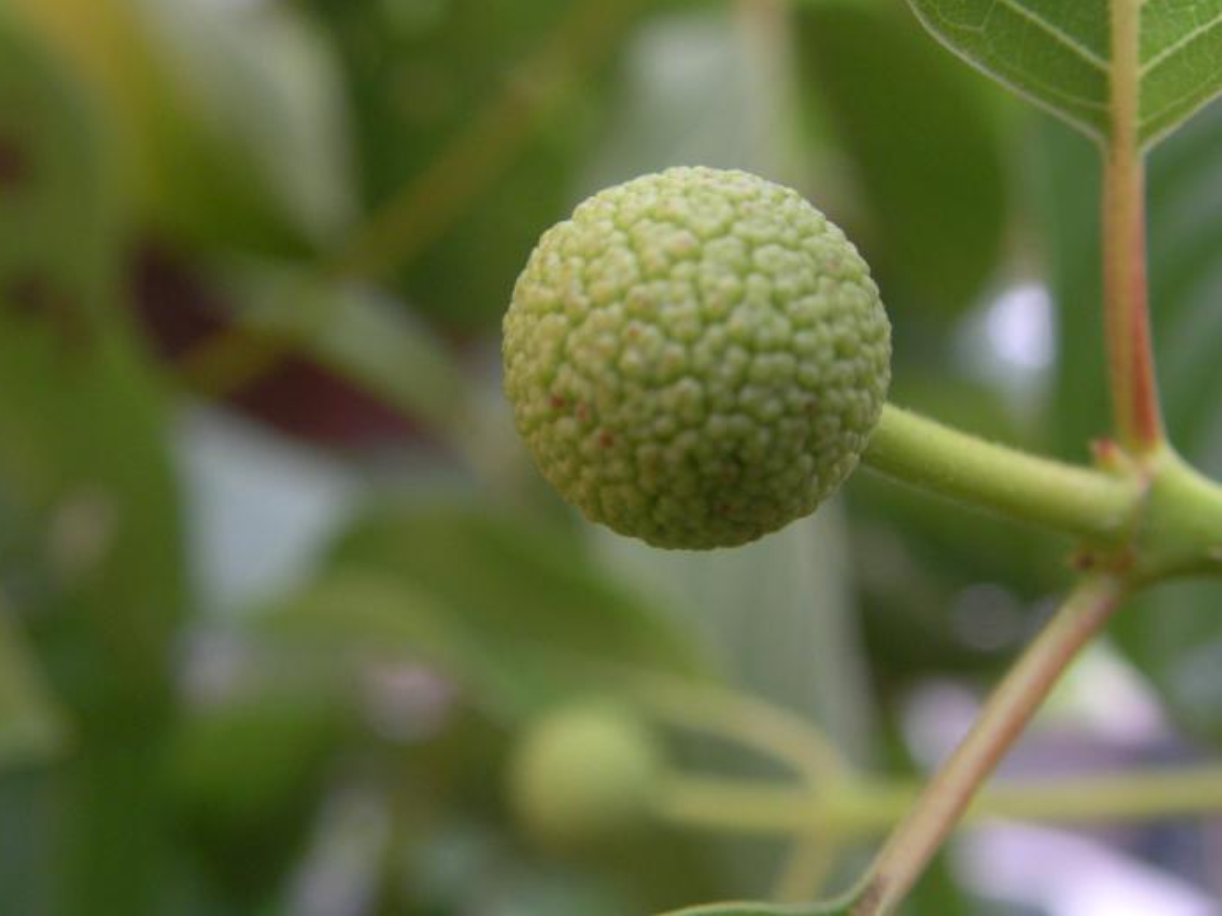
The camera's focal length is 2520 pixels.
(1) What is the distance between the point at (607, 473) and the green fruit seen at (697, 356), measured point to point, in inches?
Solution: 0.3 in
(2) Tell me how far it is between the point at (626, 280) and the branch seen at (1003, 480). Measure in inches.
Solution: 0.9 in
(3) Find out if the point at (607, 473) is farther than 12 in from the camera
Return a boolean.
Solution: False
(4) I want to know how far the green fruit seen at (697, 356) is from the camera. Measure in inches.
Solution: 5.0 in
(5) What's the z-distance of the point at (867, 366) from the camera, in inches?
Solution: 5.1 in
